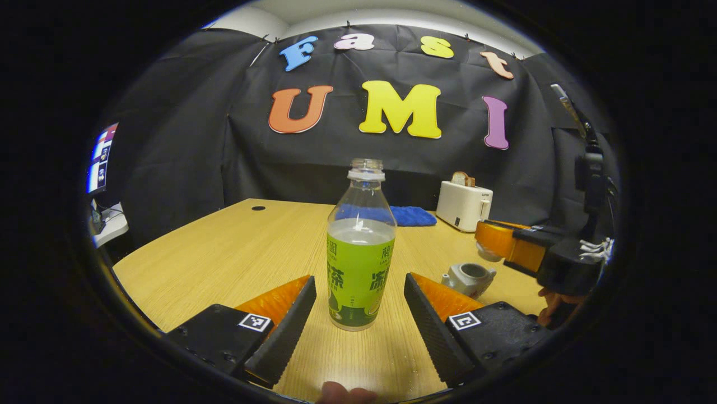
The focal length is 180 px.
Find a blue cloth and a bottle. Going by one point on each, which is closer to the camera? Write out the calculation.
Blue cloth: at (411, 216), depth ≈ 54.3 cm
Bottle: at (362, 220), depth ≈ 12.5 cm
Compare the depths: 12.5 < 54.3
Closer to the camera: bottle
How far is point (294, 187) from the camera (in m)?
0.692
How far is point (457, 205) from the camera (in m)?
0.494
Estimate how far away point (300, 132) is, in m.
0.644
